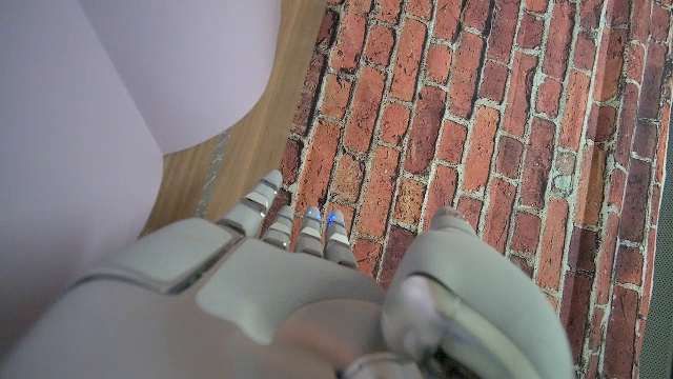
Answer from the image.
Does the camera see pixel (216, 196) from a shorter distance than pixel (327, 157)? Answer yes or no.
Yes.
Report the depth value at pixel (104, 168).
Roughly 10.7 cm.
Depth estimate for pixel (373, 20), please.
Pixel (373, 20) sits about 52.3 cm away.
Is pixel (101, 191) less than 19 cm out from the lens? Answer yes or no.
Yes.
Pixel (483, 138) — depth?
I'd estimate 51.8 cm.
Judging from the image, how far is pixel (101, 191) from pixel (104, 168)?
Close to 0.9 cm.
